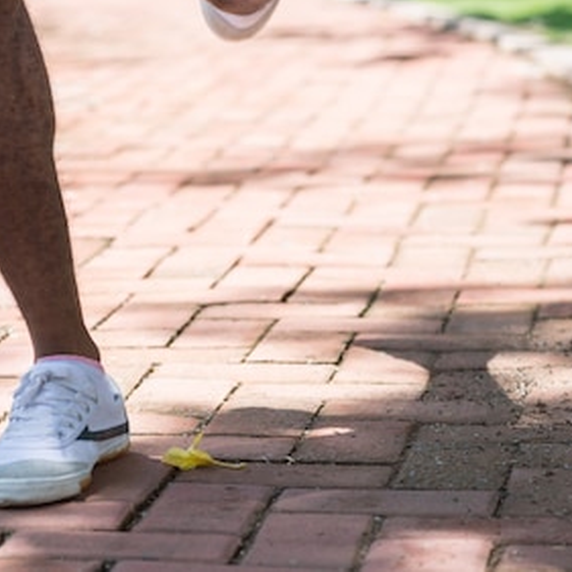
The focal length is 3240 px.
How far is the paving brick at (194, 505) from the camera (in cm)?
414.3
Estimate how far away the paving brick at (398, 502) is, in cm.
412.7
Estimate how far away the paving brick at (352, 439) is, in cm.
457.8
